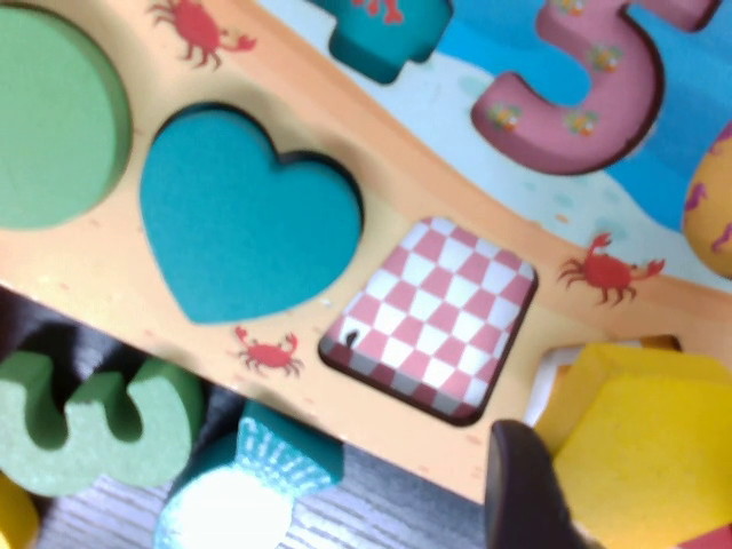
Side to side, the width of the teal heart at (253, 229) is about 3 centimeters.
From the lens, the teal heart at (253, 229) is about 11 centimeters away.
